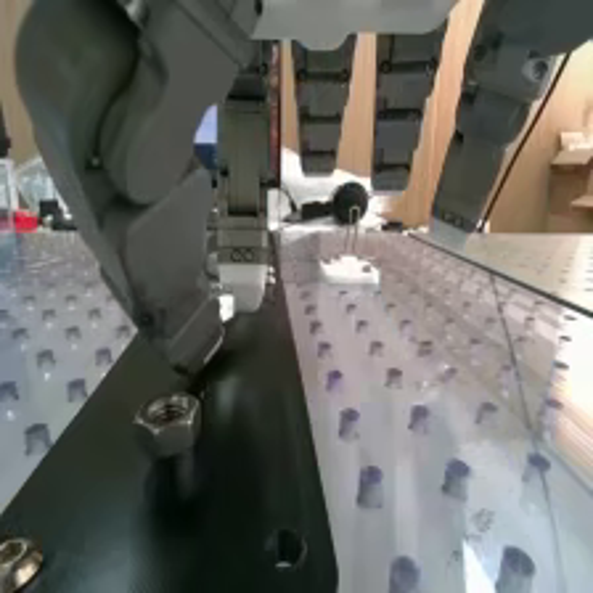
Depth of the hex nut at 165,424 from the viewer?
7.6cm
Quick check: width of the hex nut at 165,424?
1.3cm
